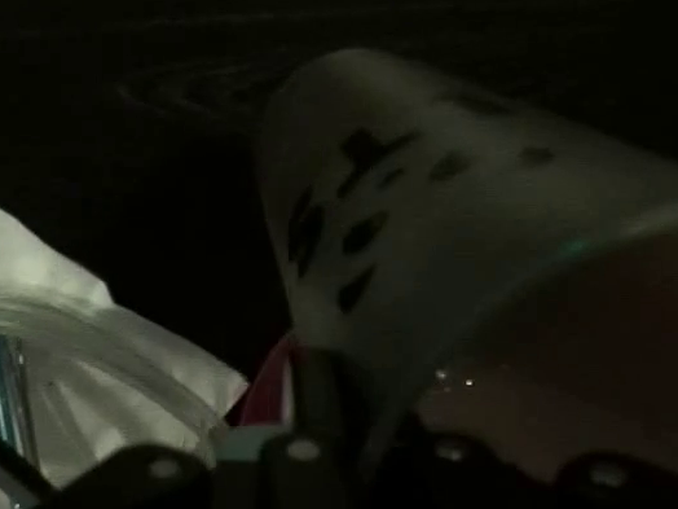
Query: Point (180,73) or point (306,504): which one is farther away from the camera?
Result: point (180,73)
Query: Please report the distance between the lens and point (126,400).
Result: 44.5 centimeters
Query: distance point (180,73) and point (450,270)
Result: 28.4 centimeters
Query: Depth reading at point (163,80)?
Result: 40.0 centimeters
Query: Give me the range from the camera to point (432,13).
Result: 42.1 centimeters
